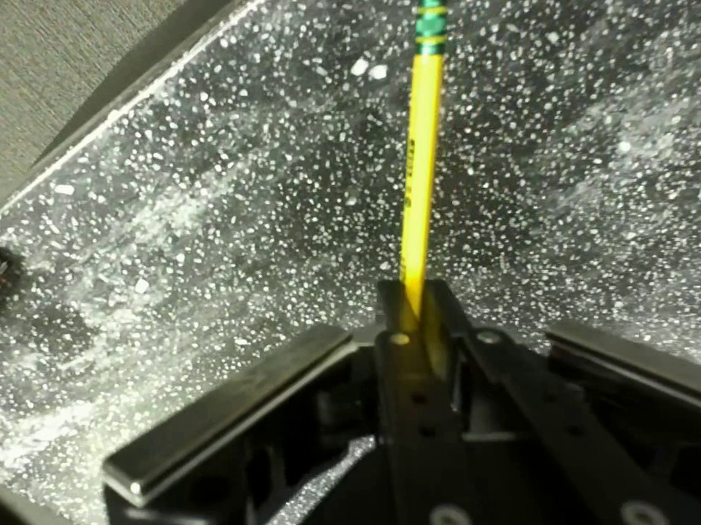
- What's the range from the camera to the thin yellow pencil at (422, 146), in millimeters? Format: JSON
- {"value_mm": 139}
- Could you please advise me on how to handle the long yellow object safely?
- Please hold the pencil gently by its shaft, without squeezing or bending it enough to snap it.
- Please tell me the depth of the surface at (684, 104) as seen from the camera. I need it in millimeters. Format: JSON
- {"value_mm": 216}
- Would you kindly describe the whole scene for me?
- A dark, speckled surface with white flecks fills most of the view, with a plain greyish area beyond its edge at the upper left. A black mechanical gripper reaches in from the bottom, and a yellow pencil with a green band extends from between its fingers.
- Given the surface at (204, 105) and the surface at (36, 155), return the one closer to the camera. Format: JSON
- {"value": "surface at (204, 105)"}
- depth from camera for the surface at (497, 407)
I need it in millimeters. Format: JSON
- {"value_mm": 105}
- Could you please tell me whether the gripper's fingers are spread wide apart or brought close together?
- The gripper's fingers are brought close together.
